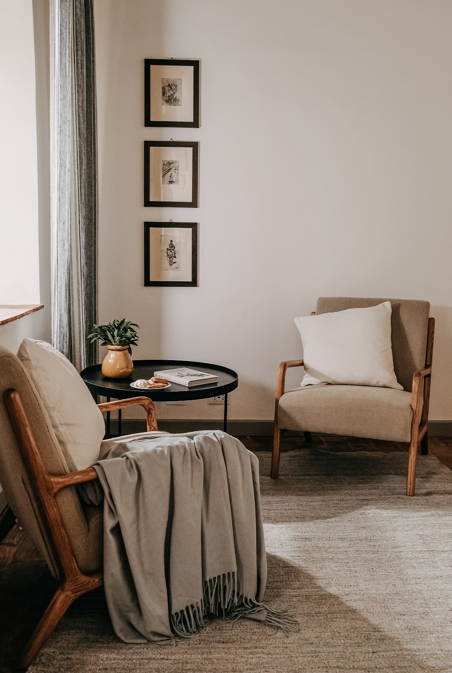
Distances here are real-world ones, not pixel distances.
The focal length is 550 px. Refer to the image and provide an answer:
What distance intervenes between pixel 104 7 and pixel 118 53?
10.1 inches

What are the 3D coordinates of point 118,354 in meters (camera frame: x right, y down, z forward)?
(-0.50, 0.08, 2.58)

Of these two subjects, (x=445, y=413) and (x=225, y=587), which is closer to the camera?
(x=225, y=587)

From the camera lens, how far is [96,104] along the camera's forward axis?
3.08 metres

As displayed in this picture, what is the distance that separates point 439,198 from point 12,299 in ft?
8.32

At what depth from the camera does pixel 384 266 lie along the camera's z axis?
340 centimetres

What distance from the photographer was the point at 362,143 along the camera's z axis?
3291 millimetres

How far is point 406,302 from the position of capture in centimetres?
314

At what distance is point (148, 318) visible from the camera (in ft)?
11.1

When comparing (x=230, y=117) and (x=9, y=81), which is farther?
(x=230, y=117)

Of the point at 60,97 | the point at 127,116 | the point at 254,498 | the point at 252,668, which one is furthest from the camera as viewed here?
the point at 127,116

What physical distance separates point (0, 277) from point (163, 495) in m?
1.59

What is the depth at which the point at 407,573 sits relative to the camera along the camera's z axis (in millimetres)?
1965

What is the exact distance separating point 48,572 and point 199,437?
0.76 metres

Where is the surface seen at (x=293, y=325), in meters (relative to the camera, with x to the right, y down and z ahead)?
(0.42, -0.07, 3.43)

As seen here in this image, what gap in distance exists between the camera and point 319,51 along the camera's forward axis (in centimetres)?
321

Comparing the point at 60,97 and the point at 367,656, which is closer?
the point at 367,656

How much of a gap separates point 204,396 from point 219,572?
87 cm

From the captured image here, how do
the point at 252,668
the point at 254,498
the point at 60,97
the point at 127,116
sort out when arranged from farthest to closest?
the point at 127,116 > the point at 60,97 > the point at 254,498 > the point at 252,668

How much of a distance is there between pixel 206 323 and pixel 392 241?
1252mm

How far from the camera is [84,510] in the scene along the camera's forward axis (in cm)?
159

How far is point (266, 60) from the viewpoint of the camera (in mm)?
3197

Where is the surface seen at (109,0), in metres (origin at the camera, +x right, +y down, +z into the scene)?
(-0.66, -1.91, 3.12)
